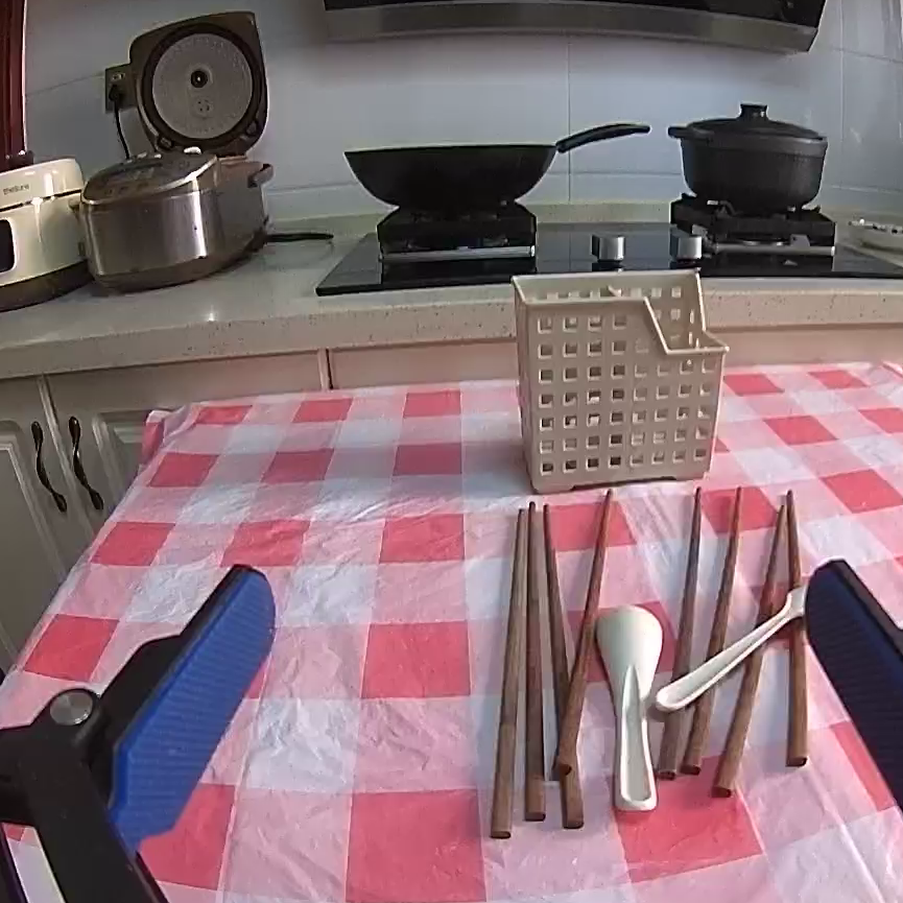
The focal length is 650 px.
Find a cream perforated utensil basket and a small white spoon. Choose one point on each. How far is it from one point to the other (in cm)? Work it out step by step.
Cream perforated utensil basket: pixel (621, 360), depth ~ 44.7 cm
Small white spoon: pixel (626, 634), depth ~ 31.8 cm
Difference in the image plane ~ 14.8 cm
Depth difference = 44.7 - 31.8 = 12.9 cm
Total distance = sqrt(difference in the image plane**2 + depth difference**2) = sqrt(14.8**2 + 12.9**2) = 19.6 cm
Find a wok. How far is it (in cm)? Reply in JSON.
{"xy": [476, 176], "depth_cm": 80.6}
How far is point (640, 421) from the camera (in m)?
0.47
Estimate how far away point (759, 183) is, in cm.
86.4
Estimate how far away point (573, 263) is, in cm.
80.8
